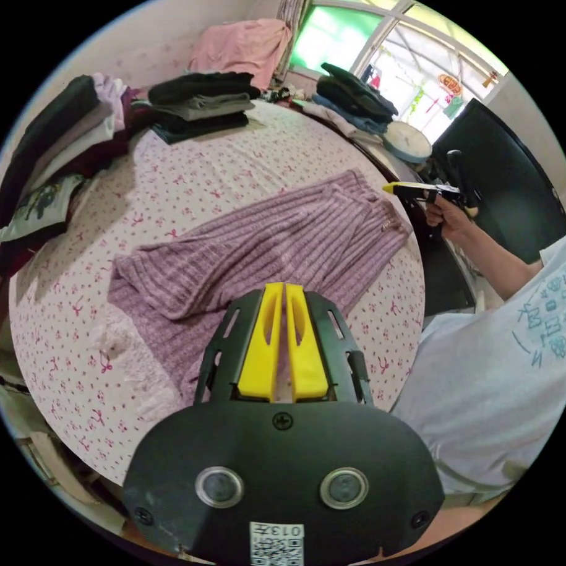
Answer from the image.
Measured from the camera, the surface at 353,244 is 285 millimetres away.
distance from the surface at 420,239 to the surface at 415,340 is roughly 462 millimetres
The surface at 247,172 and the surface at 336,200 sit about 189 millimetres from each other.
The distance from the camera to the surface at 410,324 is 283 millimetres.
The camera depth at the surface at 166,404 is 135 millimetres.
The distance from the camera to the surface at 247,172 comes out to 300 millimetres.
